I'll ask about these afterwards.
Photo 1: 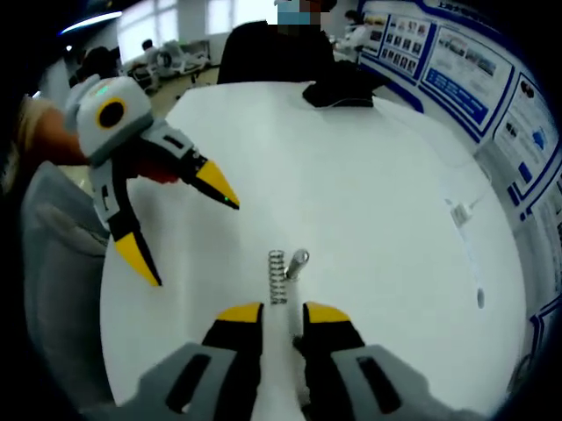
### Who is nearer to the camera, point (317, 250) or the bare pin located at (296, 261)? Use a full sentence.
Looking at point (317, 250) and the bare pin located at (296, 261), what sits nearer the lens is the bare pin located at (296, 261).

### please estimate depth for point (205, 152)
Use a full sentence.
The distance from the camera to point (205, 152) is 261 mm.

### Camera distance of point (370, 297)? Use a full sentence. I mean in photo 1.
The distance from the camera to point (370, 297) is 170 mm.

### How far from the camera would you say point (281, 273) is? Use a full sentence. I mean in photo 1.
Looking through the camera, point (281, 273) is about 176 mm away.

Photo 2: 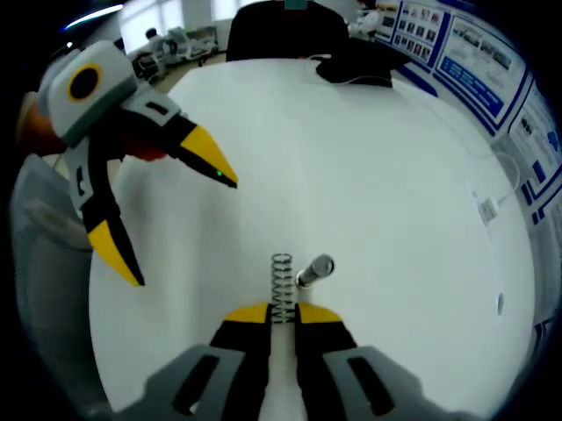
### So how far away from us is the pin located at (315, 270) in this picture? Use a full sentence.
The pin located at (315, 270) appears at a camera distance of 87 mm.

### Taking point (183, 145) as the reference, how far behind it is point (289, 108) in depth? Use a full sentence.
Behind point (183, 145), at a greater camera distance, sits point (289, 108), by 145 mm.

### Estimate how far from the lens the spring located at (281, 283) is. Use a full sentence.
Along the camera's viewing axis, the spring located at (281, 283) is 135 mm out.

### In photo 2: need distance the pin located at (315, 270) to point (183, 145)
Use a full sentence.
The estimated distance from point (183, 145) to the pin located at (315, 270) is 106 mm.

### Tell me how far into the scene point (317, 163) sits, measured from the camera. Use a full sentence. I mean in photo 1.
The distance between the lens and point (317, 163) is 268 mm.

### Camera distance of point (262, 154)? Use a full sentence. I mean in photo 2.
The estimated depth of point (262, 154) from the camera is 194 mm.

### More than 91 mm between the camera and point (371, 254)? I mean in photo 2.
Yes

